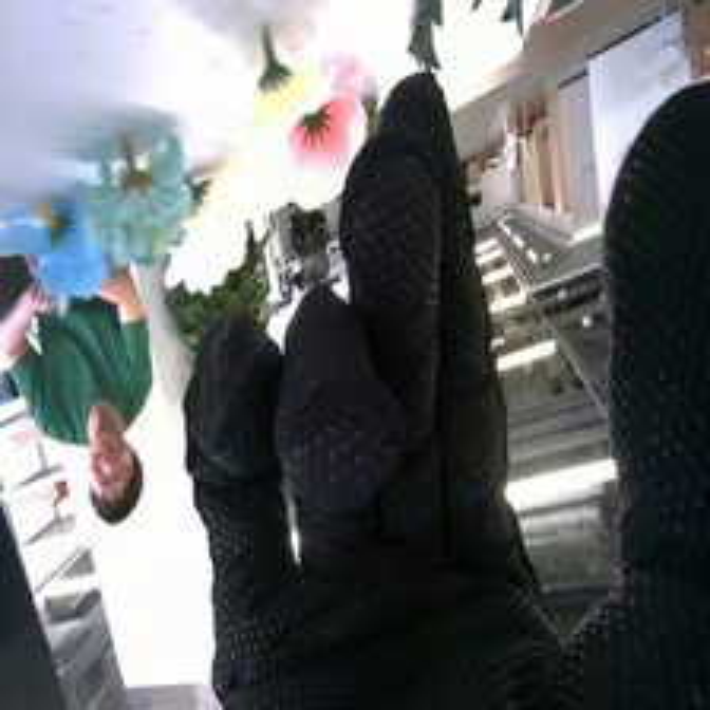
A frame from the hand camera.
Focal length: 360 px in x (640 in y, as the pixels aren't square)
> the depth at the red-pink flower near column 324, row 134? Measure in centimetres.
Around 19.8 centimetres
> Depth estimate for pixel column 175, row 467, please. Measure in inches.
Around 115.4 inches
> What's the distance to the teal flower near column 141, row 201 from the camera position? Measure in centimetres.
Around 15.9 centimetres
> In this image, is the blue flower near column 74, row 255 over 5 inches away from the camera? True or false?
True
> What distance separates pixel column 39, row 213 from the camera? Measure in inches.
Around 7.1 inches
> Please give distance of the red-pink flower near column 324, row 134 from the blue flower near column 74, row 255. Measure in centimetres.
Around 13.5 centimetres
